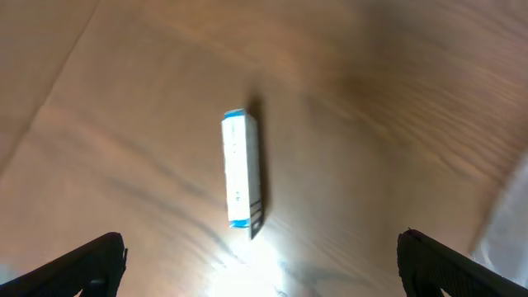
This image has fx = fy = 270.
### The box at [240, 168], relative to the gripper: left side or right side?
left

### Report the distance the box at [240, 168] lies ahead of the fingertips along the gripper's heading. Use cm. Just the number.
19.4

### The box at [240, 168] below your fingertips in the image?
no

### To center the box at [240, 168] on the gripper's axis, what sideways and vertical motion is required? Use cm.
left 2.9, down 8.2

